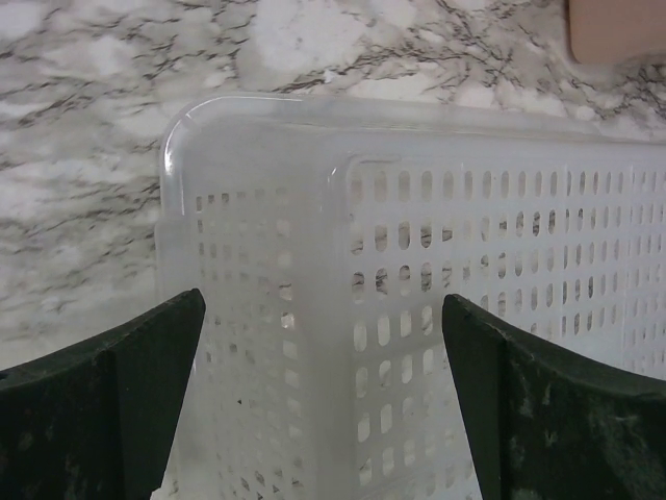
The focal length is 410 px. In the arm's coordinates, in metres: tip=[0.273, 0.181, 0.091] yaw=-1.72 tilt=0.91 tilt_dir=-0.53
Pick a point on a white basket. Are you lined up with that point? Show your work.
White basket: at (325, 219)
Where the gripper would land, going straight down: (320, 306)
Error right in the picture ≈ 0.000 m
Error up in the picture ≈ 0.031 m
Picture right, in the arm's axes = (cos(yaw), sin(yaw)) = (cos(-1.72), sin(-1.72)) = (-0.149, -0.989)
Picture up, in the arm's axes = (-sin(yaw), cos(yaw)) = (0.989, -0.149)
Move = error right × picture right + error up × picture up = 0.000 × (-0.149, -0.989) + 0.031 × (0.989, -0.149) = (0.031, -0.005) m
Goal = tip + move = (0.273, 0.181) + (0.031, -0.005) = (0.304, 0.176) m
Distance to move = √(0.031² + (-0.005)²) = 0.031 m
Lined up (within 0.02 m)? 0.031 ≥ 0.02, so no
